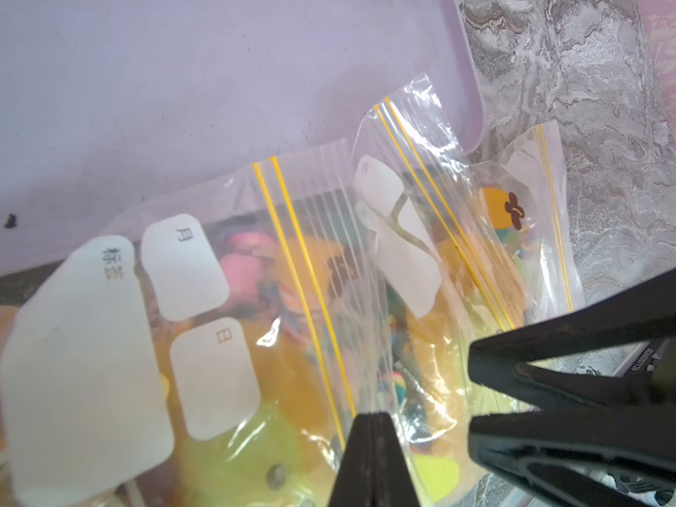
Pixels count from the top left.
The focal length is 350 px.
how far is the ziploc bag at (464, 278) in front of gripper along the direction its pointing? 0.081 m
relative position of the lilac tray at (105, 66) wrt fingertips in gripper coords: left: 0.111 m, up: 0.081 m, forward: 0.095 m
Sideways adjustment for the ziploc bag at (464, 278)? right: 0.045 m
